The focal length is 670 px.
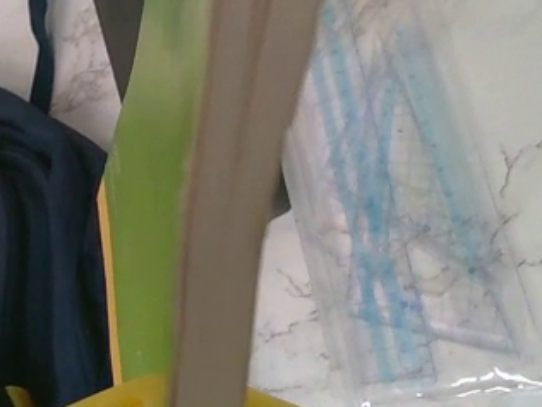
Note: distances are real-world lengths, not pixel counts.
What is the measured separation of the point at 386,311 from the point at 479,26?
0.12m

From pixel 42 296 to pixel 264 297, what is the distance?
0.12 meters

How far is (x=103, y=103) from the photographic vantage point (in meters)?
0.40

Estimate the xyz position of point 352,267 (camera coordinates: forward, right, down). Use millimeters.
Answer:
(302, 35, 27)

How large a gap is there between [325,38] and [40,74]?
0.21 m

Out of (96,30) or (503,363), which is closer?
(503,363)

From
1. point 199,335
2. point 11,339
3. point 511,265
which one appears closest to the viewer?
point 199,335

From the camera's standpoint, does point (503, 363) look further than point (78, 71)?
No

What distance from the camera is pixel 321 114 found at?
1.026 feet

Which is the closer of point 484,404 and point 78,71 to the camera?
point 484,404

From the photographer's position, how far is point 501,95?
0.27 m

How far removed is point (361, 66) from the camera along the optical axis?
0.987 ft

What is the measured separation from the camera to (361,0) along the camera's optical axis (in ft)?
0.99

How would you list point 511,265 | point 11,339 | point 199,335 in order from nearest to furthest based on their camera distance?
point 199,335 < point 511,265 < point 11,339

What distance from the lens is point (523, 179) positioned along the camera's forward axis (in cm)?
26.1

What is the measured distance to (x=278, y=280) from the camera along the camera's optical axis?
325 millimetres

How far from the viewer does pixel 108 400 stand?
0.08 metres

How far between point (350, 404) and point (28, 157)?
0.21m

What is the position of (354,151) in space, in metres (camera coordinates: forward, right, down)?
(0.302, 0.036, -0.023)

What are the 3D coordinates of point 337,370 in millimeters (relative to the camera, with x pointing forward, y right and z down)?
(306, 28, 73)

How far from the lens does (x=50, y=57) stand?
0.43m

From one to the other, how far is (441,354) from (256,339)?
91 millimetres

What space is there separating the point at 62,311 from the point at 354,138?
16.4 centimetres
